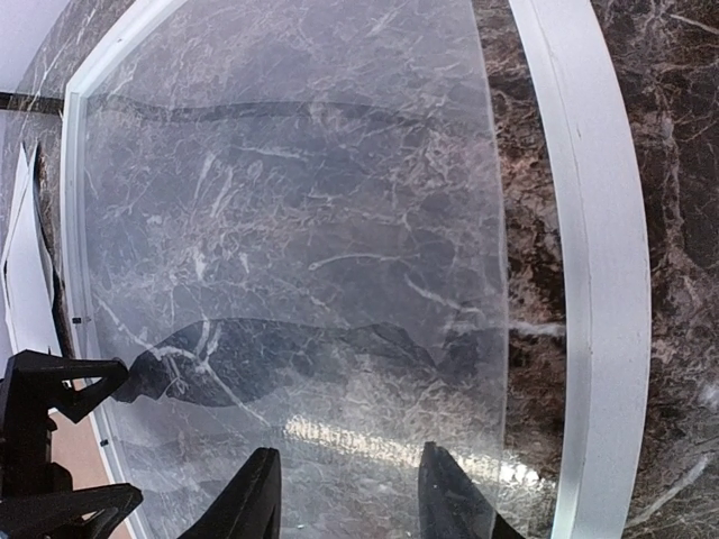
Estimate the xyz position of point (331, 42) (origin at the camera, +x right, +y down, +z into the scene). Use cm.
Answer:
(-0.6, -8.2, 12.2)

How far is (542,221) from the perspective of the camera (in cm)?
9.3

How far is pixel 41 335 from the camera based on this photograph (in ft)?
1.18

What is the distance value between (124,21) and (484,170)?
237mm

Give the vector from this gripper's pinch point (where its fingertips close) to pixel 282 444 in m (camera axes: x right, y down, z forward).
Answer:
(-0.029, 0.021, 0.056)

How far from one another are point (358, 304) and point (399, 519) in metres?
0.08

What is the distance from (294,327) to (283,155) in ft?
0.21

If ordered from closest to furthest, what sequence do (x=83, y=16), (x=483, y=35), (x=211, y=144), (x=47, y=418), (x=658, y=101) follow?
(x=658, y=101)
(x=483, y=35)
(x=211, y=144)
(x=47, y=418)
(x=83, y=16)

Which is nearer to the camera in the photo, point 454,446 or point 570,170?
point 570,170

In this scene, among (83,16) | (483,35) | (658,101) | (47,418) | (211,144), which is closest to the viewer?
(658,101)

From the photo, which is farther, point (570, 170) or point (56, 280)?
point (56, 280)

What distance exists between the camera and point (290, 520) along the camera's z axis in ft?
0.50

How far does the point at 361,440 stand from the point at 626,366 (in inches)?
3.60

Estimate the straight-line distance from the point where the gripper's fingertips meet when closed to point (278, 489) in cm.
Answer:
2.2

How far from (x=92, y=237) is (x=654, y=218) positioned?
0.31 metres

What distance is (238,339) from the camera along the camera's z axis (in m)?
0.16

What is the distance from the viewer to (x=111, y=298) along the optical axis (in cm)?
22.4

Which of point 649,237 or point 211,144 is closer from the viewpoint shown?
point 649,237

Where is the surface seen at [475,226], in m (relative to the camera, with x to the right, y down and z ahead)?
(0.035, -0.012, 0.103)

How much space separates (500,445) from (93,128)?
315 mm

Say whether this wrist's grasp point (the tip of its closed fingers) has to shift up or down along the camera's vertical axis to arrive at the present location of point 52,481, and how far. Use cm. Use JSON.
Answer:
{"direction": "down", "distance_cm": 8.0}

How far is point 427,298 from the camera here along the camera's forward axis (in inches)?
4.42

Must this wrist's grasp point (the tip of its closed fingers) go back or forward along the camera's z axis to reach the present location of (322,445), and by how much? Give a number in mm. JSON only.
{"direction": "forward", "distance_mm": 45}

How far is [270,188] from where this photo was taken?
14.1 cm

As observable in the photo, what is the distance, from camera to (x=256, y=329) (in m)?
0.15

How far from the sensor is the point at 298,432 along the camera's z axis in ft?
0.47

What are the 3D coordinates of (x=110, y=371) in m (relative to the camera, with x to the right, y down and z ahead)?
(-0.152, 0.064, 0.208)
